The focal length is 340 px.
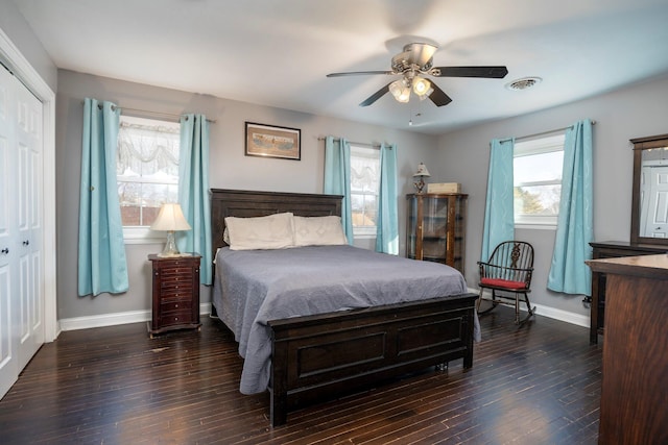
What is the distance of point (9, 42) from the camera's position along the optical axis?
6.82 ft

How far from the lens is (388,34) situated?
248 centimetres

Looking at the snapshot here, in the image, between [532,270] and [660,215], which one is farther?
[532,270]

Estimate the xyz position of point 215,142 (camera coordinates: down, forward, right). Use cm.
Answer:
(-94, 397, -138)

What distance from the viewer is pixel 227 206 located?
389cm

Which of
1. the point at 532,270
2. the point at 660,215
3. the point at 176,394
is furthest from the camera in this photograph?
the point at 532,270

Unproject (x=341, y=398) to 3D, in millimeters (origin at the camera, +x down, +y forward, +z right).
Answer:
(1140, 2197, 51)

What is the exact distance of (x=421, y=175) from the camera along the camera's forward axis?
508 cm

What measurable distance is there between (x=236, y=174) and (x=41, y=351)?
244 cm

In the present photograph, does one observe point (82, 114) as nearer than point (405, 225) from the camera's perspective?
Yes

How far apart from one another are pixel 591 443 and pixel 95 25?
406cm

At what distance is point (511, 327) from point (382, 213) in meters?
2.16

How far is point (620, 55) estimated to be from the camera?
2744 millimetres

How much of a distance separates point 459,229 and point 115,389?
4.44 m

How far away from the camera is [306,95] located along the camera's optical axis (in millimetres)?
3818

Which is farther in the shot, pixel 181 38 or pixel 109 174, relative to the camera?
pixel 109 174

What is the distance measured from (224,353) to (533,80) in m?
3.79

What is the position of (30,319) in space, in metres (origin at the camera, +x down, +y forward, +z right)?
(0.76, 2.66, -2.38)

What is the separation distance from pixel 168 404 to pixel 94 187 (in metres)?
2.30

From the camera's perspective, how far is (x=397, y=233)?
502cm

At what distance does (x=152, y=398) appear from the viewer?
215 centimetres

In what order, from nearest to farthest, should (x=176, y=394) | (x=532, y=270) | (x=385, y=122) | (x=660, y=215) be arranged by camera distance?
(x=176, y=394) < (x=660, y=215) < (x=532, y=270) < (x=385, y=122)

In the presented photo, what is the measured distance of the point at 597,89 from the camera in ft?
11.4
